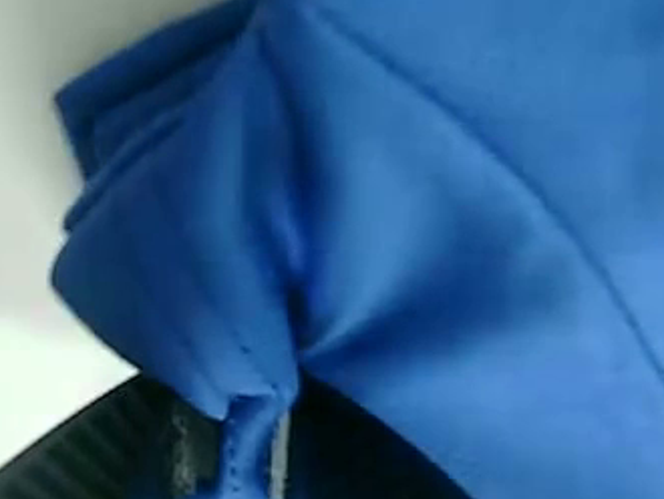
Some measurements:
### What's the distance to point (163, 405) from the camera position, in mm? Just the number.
114

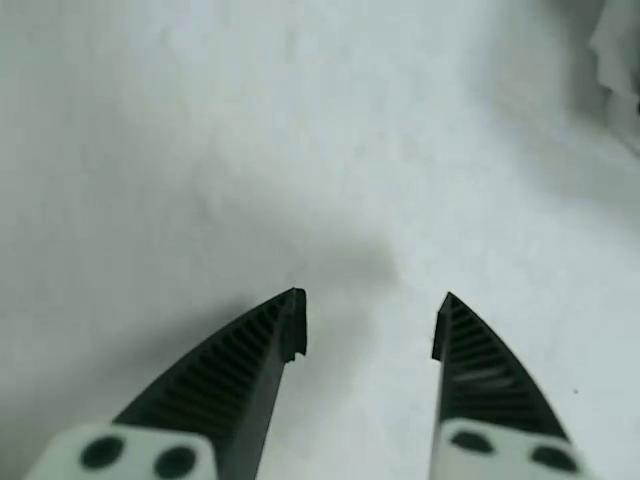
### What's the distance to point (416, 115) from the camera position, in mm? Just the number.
148

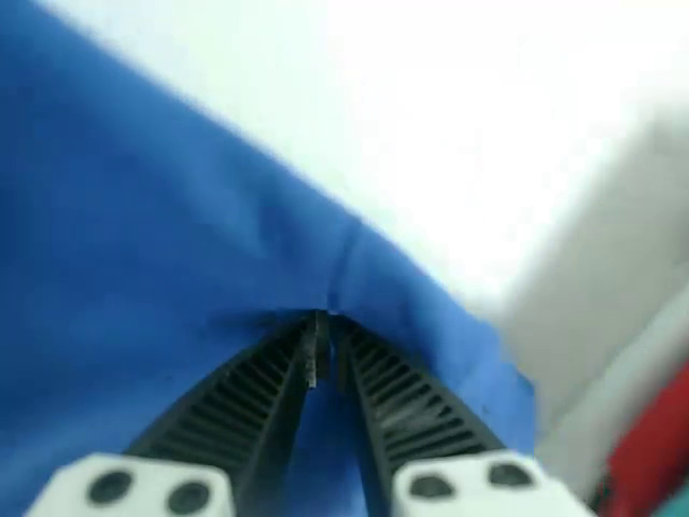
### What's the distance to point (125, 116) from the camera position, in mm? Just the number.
113

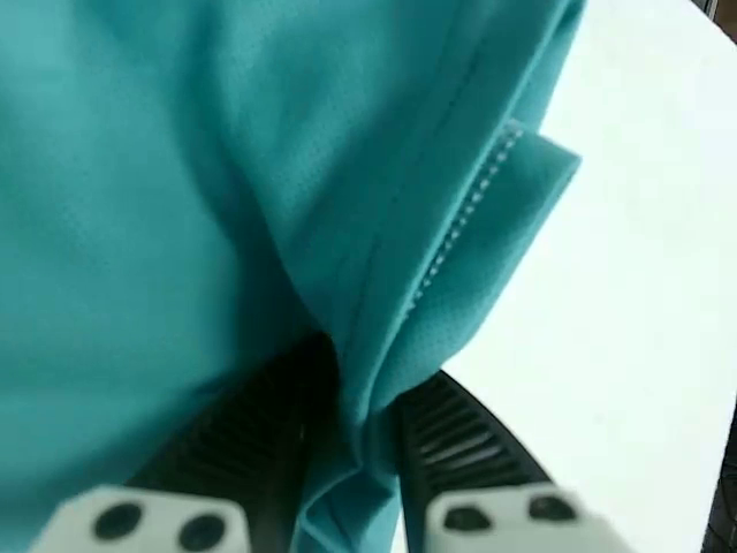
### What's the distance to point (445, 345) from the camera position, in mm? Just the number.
104

